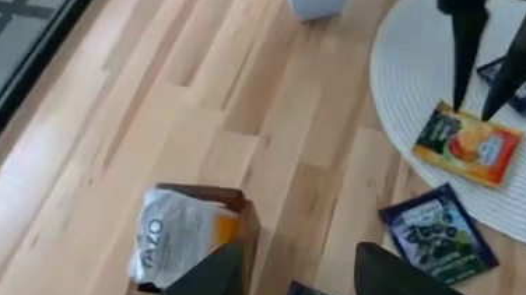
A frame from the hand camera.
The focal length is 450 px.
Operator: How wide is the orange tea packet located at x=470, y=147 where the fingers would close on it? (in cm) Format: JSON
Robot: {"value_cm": 7.6}
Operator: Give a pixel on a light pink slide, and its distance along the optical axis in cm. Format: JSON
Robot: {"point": null, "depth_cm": null}
